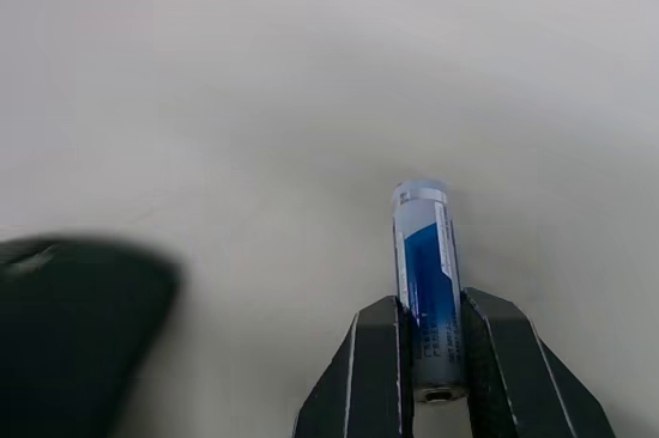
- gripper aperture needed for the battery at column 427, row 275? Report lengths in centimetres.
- Approx. 1.2 cm.
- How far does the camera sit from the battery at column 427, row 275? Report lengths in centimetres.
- Approx. 9.4 cm.
